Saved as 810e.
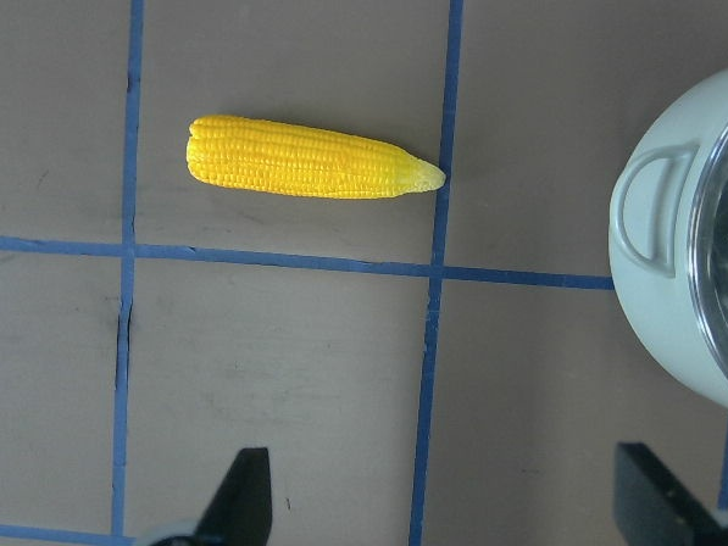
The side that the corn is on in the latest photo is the left.
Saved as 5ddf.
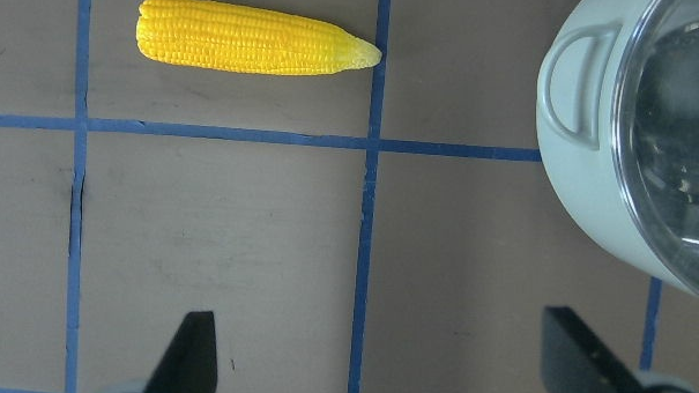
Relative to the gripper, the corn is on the left.
